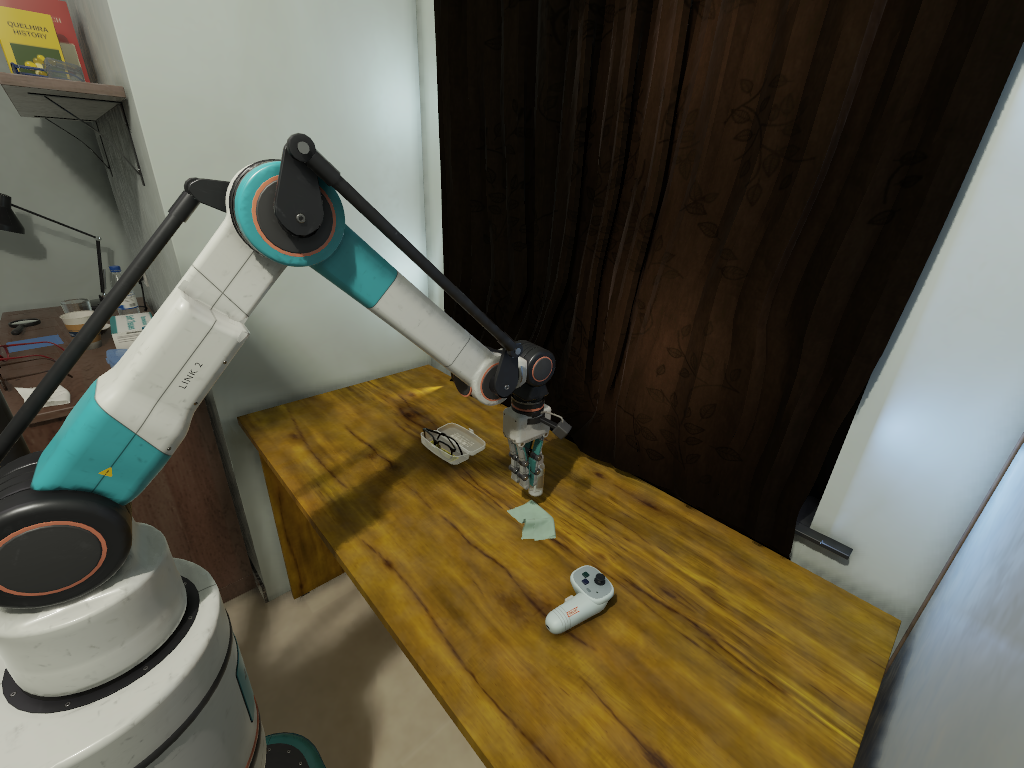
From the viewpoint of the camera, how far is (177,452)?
1.350 metres

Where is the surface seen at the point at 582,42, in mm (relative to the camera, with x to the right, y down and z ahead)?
(133, -647, 857)

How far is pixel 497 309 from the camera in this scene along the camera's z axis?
1276mm

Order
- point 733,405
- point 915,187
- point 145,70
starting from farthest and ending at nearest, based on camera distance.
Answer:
point 145,70, point 733,405, point 915,187

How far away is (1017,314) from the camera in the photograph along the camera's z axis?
1.978 ft

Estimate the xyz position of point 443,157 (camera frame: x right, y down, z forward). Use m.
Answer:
(-0.195, -0.646, 1.291)

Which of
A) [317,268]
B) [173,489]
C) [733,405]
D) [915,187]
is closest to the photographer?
[317,268]

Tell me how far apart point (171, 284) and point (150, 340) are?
1092mm

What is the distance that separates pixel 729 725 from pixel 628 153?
3.161ft

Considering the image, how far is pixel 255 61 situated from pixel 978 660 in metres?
1.608

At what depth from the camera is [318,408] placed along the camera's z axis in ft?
4.551

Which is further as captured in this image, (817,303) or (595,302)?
(595,302)

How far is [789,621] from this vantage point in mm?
767

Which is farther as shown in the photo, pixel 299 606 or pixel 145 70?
pixel 299 606

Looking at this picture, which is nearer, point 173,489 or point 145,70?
point 145,70

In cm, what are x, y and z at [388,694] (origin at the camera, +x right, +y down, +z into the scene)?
(-36.9, 92.7, 135.2)

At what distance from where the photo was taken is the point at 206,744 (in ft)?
1.864

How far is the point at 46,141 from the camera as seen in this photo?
5.796 ft

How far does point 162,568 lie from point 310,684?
1.098m

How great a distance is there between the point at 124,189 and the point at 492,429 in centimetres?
155.0

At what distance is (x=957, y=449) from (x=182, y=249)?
1610 mm

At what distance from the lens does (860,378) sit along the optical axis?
2.302ft

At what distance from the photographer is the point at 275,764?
101.7cm
